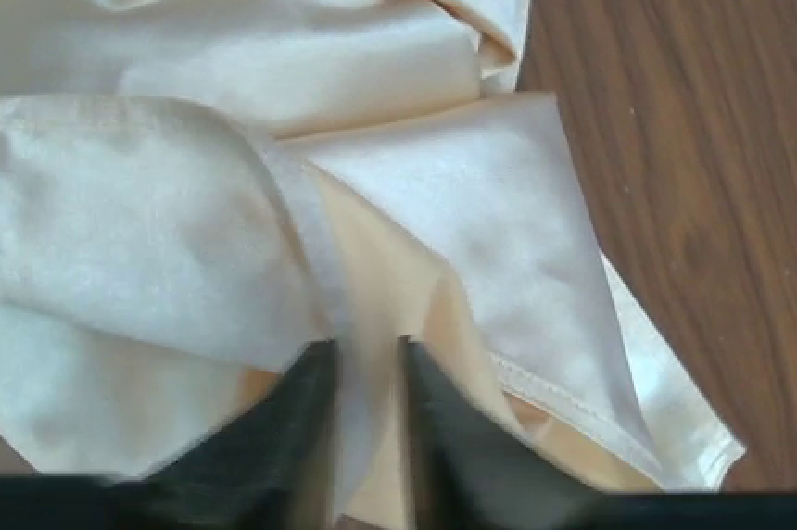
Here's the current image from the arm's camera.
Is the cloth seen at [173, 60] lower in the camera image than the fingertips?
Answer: No.
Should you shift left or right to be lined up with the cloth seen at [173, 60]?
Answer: Left.
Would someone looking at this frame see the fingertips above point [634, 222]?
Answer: No.
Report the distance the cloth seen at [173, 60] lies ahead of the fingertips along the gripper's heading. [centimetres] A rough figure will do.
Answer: Approx. 7 centimetres.
